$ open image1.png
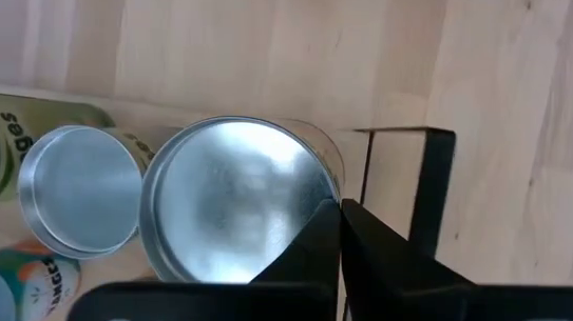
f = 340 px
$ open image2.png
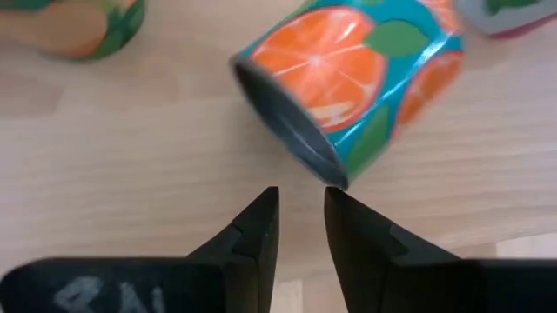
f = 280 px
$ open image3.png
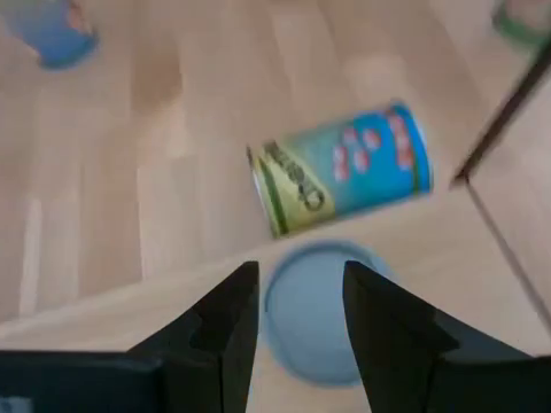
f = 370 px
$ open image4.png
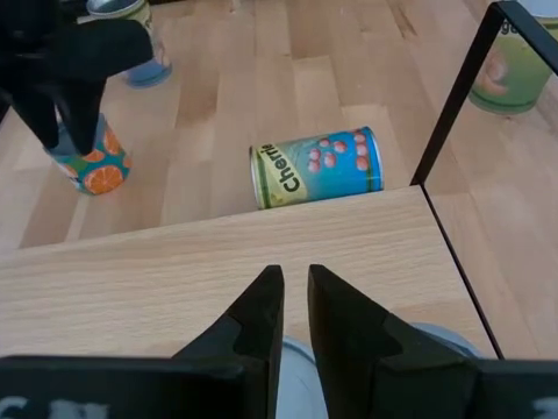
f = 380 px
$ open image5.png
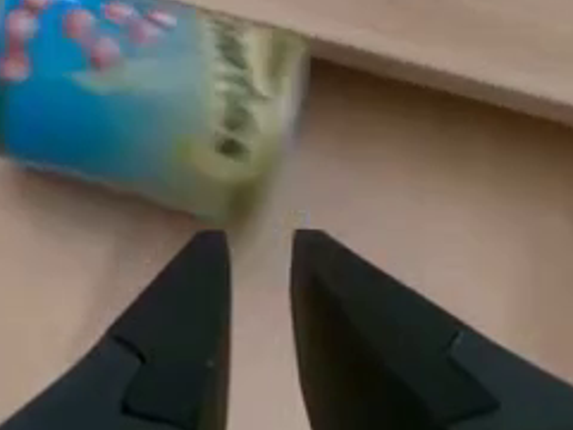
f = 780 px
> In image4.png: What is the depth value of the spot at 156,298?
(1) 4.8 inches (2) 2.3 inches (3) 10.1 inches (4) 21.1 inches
3
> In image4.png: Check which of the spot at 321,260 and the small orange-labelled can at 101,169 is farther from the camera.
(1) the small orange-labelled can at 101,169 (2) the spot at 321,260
1
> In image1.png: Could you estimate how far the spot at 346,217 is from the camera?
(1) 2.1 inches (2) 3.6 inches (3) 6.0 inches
2
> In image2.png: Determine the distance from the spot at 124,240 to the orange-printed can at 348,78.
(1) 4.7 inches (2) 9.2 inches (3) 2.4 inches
1
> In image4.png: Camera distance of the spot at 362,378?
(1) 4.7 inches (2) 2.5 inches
2
